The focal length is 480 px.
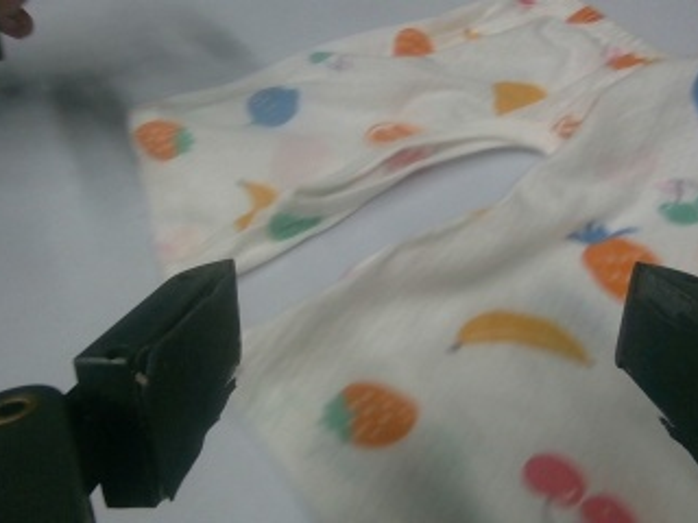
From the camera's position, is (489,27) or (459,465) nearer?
(459,465)

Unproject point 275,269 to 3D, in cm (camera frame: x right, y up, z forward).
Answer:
(-2.9, -0.3, 19.7)

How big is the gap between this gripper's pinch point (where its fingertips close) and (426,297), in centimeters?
6.6

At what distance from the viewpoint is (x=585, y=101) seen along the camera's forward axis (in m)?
0.215

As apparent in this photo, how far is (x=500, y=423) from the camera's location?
0.471 ft

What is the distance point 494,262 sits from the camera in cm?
17.2

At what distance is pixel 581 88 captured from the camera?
0.737 ft

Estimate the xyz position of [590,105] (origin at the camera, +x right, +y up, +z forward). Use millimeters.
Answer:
(112, 72, 212)

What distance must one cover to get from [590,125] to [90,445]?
0.661 ft

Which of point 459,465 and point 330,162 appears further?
point 330,162

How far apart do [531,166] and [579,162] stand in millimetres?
23

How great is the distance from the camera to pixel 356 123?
235 mm

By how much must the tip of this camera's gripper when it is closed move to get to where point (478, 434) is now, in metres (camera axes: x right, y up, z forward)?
(0.023, -0.047, 0.031)

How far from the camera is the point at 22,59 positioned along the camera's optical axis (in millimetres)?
354

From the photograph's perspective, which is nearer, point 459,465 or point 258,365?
point 459,465

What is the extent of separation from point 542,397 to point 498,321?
0.098 feet

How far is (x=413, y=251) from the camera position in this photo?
19.0 cm

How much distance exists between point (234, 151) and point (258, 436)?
140 mm

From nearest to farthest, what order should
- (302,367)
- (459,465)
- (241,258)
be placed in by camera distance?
(459,465) → (302,367) → (241,258)

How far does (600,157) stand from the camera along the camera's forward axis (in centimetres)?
18.8

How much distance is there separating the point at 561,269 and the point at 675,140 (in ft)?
0.270

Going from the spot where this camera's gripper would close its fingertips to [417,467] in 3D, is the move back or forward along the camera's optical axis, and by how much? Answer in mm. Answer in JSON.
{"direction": "forward", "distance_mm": 29}

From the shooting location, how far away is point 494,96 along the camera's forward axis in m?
0.227

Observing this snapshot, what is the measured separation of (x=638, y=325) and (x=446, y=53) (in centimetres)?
21.8

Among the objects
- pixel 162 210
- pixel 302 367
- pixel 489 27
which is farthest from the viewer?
pixel 489 27

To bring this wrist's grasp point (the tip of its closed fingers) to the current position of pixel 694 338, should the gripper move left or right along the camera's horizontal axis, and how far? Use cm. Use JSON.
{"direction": "right", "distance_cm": 3.7}

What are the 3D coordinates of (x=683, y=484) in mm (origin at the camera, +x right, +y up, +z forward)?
(93, -62, 125)
